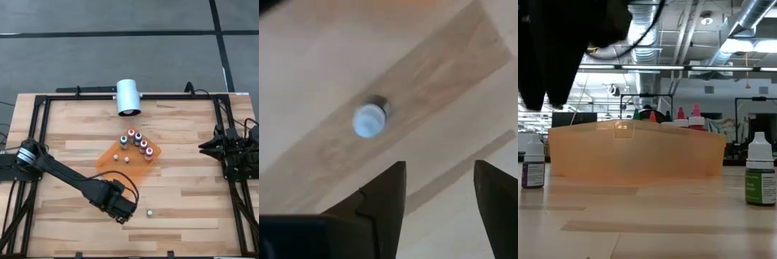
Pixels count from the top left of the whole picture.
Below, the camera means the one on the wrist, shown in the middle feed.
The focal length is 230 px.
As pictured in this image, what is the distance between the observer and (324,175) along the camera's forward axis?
0.667 ft

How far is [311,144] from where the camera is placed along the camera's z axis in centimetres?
19.4

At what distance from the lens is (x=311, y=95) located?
0.591ft

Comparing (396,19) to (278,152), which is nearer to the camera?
(396,19)

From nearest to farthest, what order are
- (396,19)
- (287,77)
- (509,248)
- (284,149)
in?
1. (509,248)
2. (396,19)
3. (287,77)
4. (284,149)

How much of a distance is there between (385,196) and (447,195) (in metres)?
0.142

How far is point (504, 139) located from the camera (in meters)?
0.174

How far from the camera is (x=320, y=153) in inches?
7.74

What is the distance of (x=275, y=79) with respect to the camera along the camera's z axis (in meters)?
0.179

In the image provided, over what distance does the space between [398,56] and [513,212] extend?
0.128 m

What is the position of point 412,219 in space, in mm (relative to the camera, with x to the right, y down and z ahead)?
(22, 82, 210)

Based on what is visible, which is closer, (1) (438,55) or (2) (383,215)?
(2) (383,215)

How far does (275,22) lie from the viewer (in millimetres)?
165

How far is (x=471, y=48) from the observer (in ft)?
0.508

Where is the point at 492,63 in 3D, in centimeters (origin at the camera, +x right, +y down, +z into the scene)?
(7.3, -4.7, 15.6)

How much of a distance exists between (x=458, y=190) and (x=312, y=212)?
13.2cm

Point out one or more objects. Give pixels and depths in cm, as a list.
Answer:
- lone bottle (369, 120): 14.0 cm

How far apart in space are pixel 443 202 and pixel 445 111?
8.4 cm
